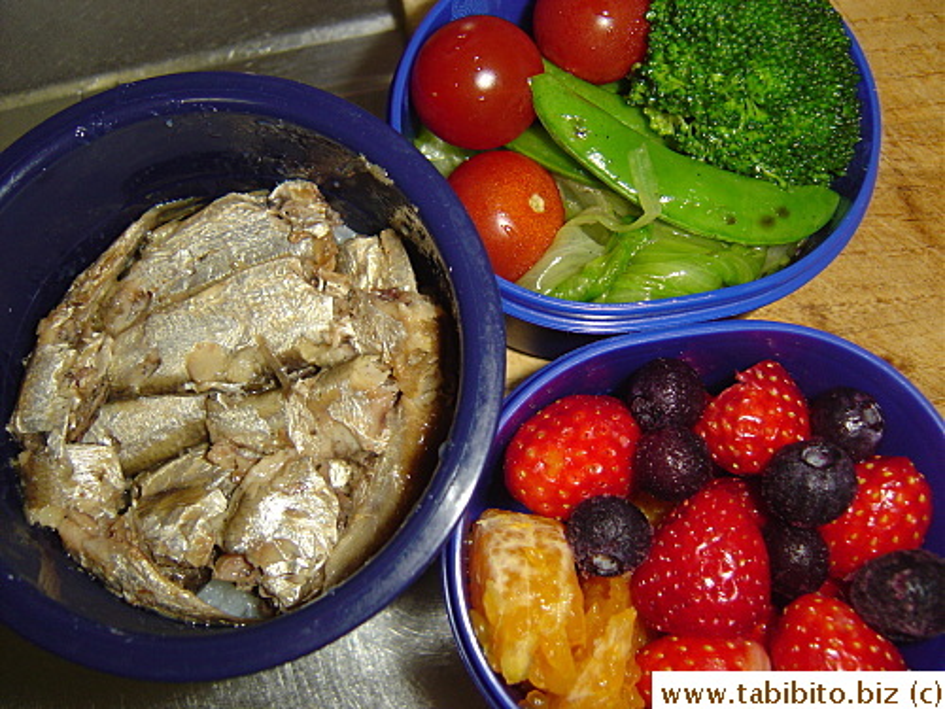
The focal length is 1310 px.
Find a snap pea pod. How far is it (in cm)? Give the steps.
Location: (679, 176)
Edge pixels: (535, 108), (811, 233)
Size in the image = sqrt((811 - 535)**2 + (233 - 108)**2) = 303 px
Actual size ~ 6.4 cm
Distance from the camera = focal length * actual size / size in the image = 1310 * 6.4 / 303 = 27.7 cm
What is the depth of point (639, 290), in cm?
27.8
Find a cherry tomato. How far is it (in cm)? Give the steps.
Location: (475, 82)
Edge pixels: (454, 144), (498, 17)
Size in the image = sqrt((498 - 454)**2 + (144 - 17)**2) = 134 px
Actual size ~ 2.8 cm
Distance from the camera = focal length * actual size / size in the image = 1310 * 2.8 / 134 = 27.4 cm
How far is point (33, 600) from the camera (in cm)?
22.7
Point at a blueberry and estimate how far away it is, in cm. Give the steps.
Location: (809, 483)
Edge pixels: (762, 498), (853, 469)
Size in the image = sqrt((853 - 762)**2 + (498 - 469)**2) = 96 px
Actual size ~ 1.8 cm
Distance from the camera = focal length * actual size / size in the image = 1310 * 1.8 / 96 = 24.6 cm
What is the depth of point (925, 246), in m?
0.297
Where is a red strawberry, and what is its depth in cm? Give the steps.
Location: (705, 570)
Edge pixels: (683, 634), (732, 492)
Size in the image = sqrt((732 - 683)**2 + (634 - 492)**2) = 150 px
Actual size ~ 2.8 cm
Distance from the camera = focal length * actual size / size in the image = 1310 * 2.8 / 150 = 24.5 cm
